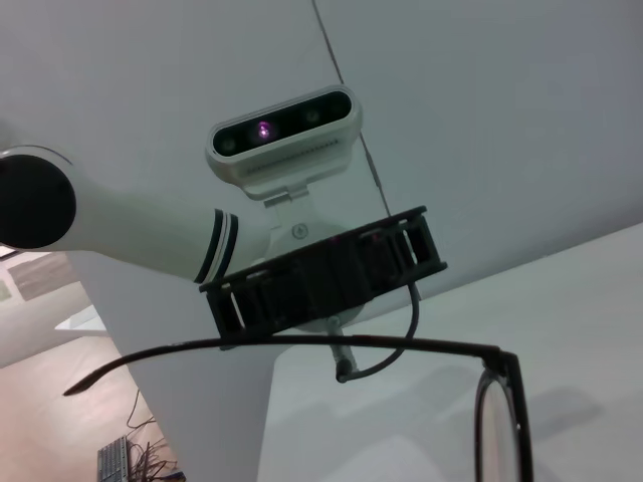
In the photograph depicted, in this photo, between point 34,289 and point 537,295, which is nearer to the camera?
point 537,295

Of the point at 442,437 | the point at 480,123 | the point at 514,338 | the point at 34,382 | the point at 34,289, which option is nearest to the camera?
the point at 442,437

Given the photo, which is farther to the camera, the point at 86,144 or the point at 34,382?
the point at 34,382

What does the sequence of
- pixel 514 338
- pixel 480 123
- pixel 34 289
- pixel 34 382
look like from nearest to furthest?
pixel 514 338 < pixel 480 123 < pixel 34 382 < pixel 34 289

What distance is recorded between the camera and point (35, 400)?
2602 mm

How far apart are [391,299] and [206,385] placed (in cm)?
26.6

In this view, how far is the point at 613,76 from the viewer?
2.386 ft

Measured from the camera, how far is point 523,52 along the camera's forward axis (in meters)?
0.709

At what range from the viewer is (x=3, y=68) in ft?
2.172

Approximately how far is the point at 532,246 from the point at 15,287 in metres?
3.557

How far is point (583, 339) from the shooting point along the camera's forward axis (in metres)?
0.580

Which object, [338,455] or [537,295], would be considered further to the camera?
[537,295]

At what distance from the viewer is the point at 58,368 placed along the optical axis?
9.376 feet

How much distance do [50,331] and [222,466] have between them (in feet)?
8.994

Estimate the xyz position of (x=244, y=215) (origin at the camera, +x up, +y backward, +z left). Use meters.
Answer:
(0.033, -0.732, 0.101)

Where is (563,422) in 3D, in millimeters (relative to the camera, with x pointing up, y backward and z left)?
(-142, -486, -186)

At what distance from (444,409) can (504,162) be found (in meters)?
0.337

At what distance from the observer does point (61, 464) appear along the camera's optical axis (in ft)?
6.701

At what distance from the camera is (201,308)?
2.506ft

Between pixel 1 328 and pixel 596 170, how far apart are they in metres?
3.500

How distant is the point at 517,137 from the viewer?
73.9 centimetres

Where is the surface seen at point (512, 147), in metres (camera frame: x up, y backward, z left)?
(0.116, -0.742, -0.224)

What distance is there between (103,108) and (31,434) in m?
2.051
